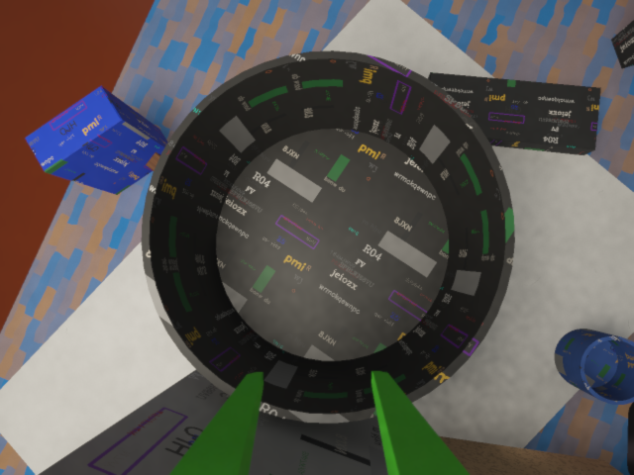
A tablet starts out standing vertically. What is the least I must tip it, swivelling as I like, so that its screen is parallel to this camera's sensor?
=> approximately 84°
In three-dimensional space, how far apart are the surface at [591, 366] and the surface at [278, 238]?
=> approximately 9.9 inches
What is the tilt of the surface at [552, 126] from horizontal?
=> approximately 0°
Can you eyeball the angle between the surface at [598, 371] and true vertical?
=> approximately 90°
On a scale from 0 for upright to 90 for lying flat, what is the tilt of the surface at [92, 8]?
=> approximately 90°
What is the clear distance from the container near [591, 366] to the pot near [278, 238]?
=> approximately 3.6 inches
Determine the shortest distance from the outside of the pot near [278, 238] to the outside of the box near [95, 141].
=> approximately 2.0 inches
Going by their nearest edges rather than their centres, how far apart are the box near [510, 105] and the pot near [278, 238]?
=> approximately 0.6 inches
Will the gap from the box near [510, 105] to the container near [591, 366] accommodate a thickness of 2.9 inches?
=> yes
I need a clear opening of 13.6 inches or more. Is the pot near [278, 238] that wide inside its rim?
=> no
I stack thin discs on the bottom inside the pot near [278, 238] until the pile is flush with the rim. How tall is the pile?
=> approximately 3.8 inches
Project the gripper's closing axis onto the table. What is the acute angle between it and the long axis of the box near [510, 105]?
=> approximately 8°
